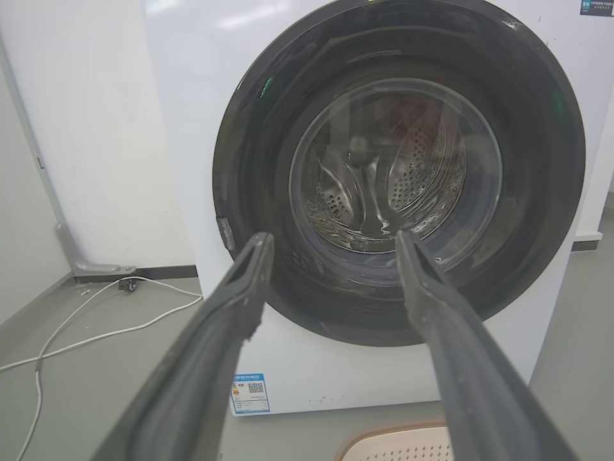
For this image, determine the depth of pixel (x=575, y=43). ~0.348 m
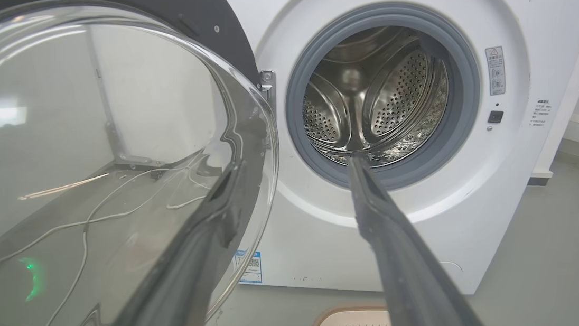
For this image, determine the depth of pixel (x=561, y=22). ~0.345 m
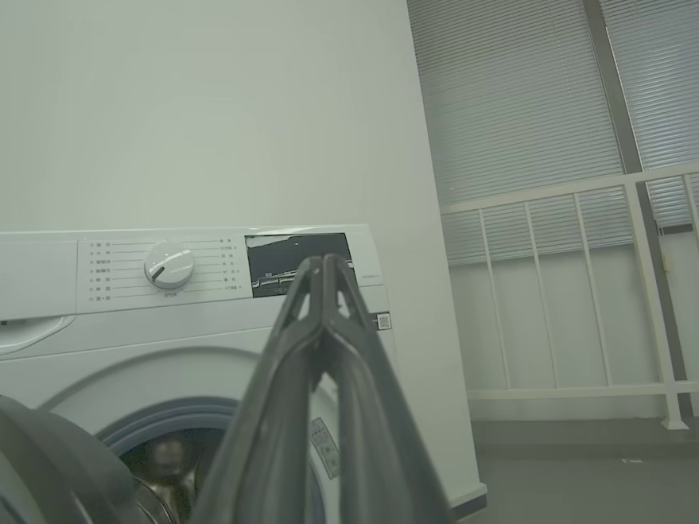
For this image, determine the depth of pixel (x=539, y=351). ~1.878 m
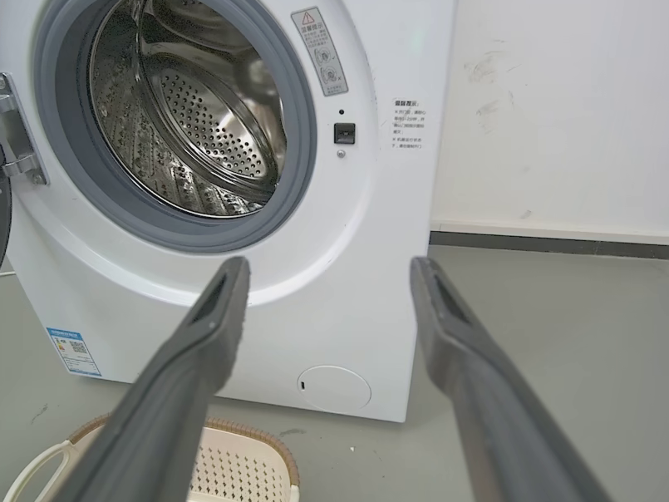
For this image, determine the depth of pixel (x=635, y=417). ~0.684 m
